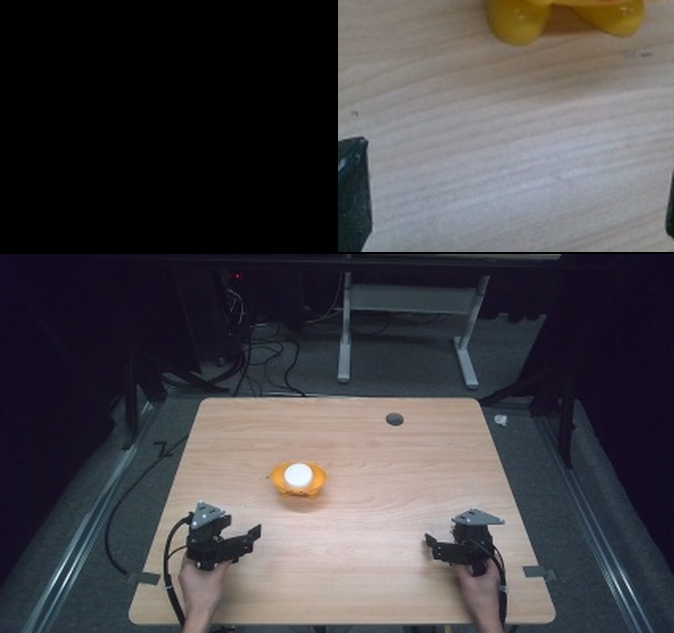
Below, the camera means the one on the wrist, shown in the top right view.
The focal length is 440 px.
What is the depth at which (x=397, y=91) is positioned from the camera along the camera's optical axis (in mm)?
191

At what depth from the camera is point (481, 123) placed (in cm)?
19.1

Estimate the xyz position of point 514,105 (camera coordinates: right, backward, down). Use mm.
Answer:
(3, -201, -9)

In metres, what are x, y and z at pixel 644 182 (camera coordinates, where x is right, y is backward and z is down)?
(0.060, -0.193, 0.025)

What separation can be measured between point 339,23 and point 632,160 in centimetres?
15.1

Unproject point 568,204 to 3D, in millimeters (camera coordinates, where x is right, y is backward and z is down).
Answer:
(25, -178, 32)

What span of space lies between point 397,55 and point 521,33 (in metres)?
0.063

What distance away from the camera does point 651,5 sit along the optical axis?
0.270 m

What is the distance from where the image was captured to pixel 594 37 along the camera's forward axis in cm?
24.2

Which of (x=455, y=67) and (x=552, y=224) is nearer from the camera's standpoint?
(x=552, y=224)

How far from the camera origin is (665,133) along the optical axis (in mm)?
212

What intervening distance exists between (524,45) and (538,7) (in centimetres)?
2.0

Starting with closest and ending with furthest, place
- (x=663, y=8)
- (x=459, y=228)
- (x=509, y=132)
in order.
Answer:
(x=459, y=228), (x=509, y=132), (x=663, y=8)

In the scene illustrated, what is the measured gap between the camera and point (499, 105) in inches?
7.84

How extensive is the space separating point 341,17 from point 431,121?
0.243 feet

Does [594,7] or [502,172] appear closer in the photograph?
[502,172]

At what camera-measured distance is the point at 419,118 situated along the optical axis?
0.185m

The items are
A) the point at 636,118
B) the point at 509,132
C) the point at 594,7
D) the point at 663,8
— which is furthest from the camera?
the point at 663,8

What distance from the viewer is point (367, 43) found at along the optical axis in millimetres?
203

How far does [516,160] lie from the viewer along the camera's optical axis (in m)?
0.184

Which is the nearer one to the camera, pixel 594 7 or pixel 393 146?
pixel 393 146

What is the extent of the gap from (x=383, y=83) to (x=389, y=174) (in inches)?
1.79

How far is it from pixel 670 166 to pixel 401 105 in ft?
0.404
